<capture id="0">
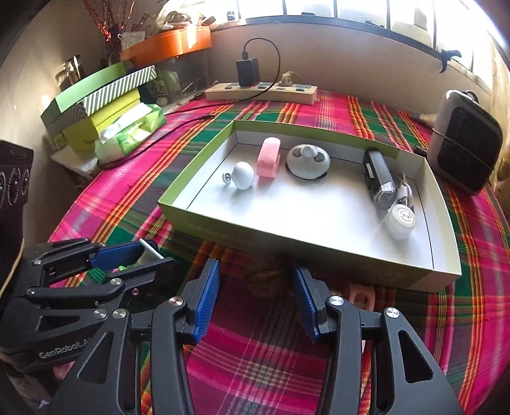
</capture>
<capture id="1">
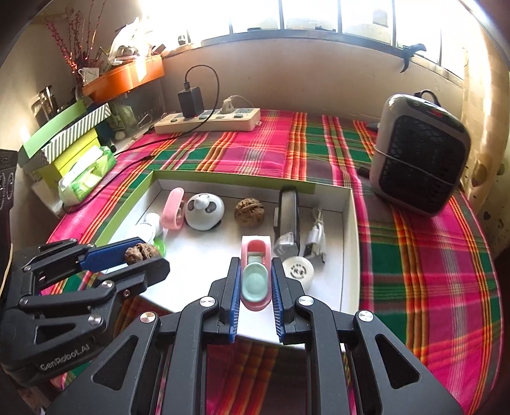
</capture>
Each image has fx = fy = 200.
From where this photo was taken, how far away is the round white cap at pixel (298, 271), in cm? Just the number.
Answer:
14.2
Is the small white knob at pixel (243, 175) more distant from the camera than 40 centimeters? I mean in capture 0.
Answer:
nope
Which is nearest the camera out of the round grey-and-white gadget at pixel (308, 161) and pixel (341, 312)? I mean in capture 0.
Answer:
pixel (341, 312)
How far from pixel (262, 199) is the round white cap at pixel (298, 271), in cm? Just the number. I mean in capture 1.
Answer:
9.8
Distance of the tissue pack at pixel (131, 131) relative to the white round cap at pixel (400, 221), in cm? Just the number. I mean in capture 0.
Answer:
38.1
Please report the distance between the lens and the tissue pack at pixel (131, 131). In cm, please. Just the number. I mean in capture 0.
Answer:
26.3
